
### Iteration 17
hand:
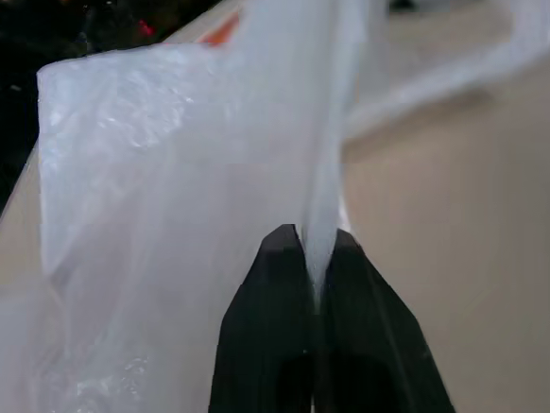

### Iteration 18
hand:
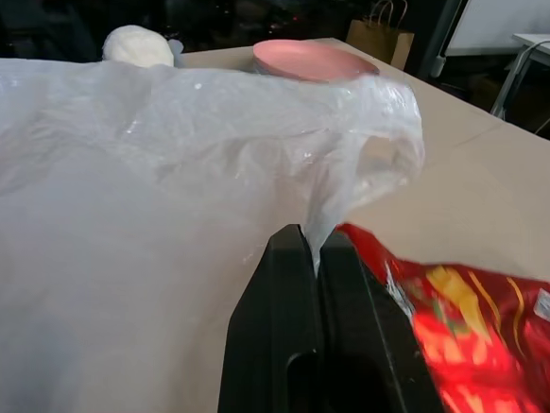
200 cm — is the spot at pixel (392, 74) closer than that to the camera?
Yep
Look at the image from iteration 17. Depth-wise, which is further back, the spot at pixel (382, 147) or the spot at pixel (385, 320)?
The spot at pixel (382, 147)
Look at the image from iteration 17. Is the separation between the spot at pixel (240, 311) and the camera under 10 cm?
Yep
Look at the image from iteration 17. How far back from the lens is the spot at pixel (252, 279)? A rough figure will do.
7 cm
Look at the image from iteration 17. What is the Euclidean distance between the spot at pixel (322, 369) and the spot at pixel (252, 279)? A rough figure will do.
2 cm
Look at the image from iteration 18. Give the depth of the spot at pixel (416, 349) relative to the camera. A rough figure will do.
6 cm
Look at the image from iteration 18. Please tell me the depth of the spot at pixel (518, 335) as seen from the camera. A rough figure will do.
20 cm
